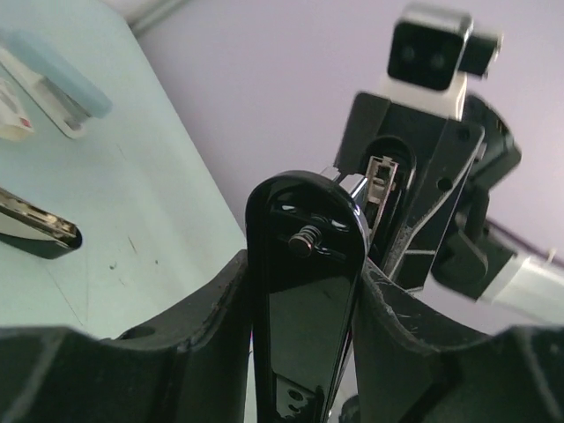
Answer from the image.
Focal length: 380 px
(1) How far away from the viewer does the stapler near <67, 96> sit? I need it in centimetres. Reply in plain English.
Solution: Its depth is about 38.8 cm.
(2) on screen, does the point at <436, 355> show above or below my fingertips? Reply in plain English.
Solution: In the 2D image, the point at <436, 355> is below the fingertips.
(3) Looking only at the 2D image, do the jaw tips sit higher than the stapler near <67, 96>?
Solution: No.
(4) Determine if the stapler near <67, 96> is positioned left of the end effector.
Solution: Yes
